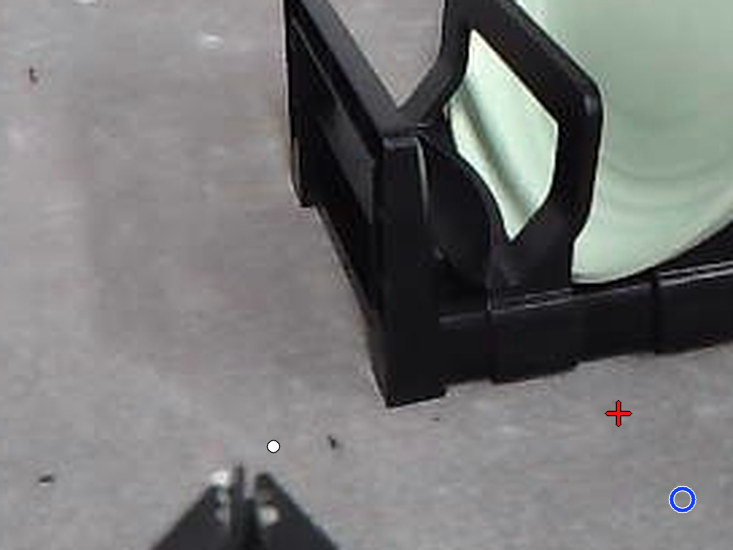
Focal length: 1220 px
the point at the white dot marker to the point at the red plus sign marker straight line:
0.09 m
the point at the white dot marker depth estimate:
0.31 m
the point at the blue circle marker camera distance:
0.30 m
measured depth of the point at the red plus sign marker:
0.32 m
